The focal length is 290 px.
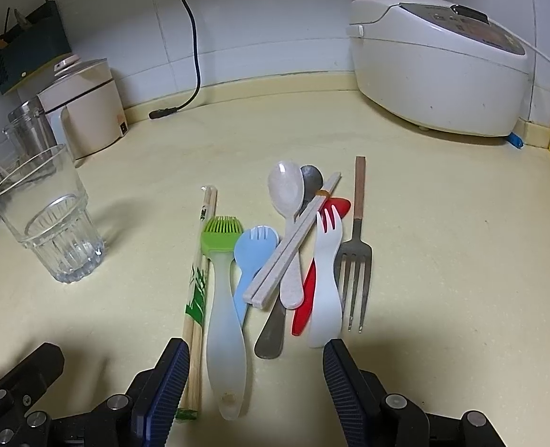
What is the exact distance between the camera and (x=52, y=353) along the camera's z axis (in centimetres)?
10.2

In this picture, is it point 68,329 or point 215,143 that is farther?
point 215,143

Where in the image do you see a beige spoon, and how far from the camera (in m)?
[288, 213], 0.247 m

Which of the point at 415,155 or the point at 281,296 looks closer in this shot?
the point at 281,296

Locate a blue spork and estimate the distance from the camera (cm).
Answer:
[253, 251], 20.0 cm

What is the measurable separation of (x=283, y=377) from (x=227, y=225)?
12.7 cm

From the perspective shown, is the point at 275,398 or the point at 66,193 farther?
the point at 66,193

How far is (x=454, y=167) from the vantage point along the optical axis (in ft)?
0.969

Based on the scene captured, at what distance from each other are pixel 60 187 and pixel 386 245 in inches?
10.12

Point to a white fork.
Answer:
(326,280)

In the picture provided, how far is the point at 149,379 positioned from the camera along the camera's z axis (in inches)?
3.16

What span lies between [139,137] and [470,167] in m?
0.564

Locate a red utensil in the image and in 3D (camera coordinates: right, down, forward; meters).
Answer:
[307, 294], at (0.020, 0.043, 0.175)

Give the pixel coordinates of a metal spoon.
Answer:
(272, 337)

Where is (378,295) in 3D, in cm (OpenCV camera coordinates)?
(6.7, 4.3, 17.3)

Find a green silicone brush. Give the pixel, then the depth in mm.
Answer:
[224, 309], 167 mm

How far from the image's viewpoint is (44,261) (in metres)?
0.200

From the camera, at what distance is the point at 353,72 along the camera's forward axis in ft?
1.931

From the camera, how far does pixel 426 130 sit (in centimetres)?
38.8

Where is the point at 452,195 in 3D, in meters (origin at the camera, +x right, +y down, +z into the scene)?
(0.175, -0.034, 0.252)

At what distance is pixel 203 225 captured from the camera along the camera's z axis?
244mm

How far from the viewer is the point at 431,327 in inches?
5.87

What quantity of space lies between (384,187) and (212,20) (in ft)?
1.732
